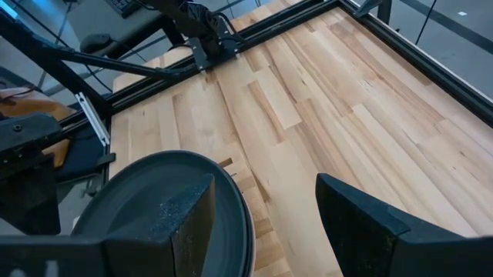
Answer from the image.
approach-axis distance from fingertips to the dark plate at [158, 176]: 15 centimeters
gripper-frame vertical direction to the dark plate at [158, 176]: Down
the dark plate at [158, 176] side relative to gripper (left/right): Left
